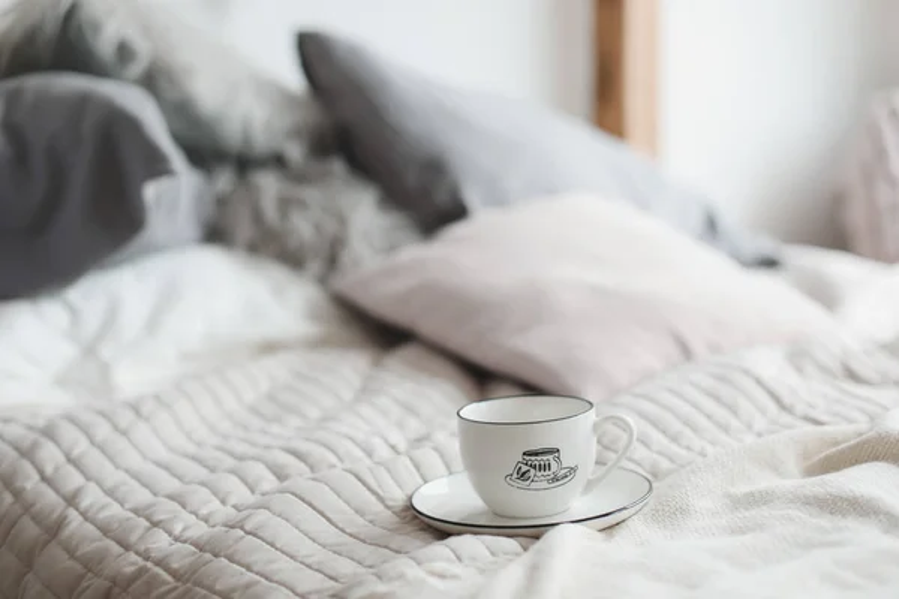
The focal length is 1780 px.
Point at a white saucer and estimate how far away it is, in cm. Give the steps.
Pixel: (480, 520)
Edge pixels: (414, 511), (648, 499)
Apparent span = √((648 - 414)² + (511 - 499)²) = 234 px
Real span ≈ 15.3 cm
Depth = focal length × real span / apparent span = 1780 × 15.3 / 234 = 116.4 cm
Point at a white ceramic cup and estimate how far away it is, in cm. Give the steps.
Pixel: (534, 451)
Edge pixels: (462, 457), (633, 445)
Apparent span = √((633 - 462)² + (457 - 445)²) = 171 px
Real span ≈ 10.9 cm
Depth = focal length × real span / apparent span = 1780 × 10.9 / 171 = 113.5 cm
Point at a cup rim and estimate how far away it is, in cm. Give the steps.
Pixel: (525, 423)
Edge pixels: (456, 414), (595, 406)
Apparent span = √((595 - 456)² + (414 - 406)²) = 139 px
Real span ≈ 9.1 cm
Depth = focal length × real span / apparent span = 1780 × 9.1 / 139 = 116.5 cm
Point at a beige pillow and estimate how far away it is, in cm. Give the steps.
Pixel: (579, 294)
Edge pixels: (336, 285), (830, 321)
Apparent span = √((830 - 336)² + (321 - 285)²) = 495 px
Real span ≈ 46.5 cm
Depth = focal length × real span / apparent span = 1780 × 46.5 / 495 = 167.2 cm
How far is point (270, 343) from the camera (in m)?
1.679
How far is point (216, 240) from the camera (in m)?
1.845
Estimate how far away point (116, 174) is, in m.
1.628
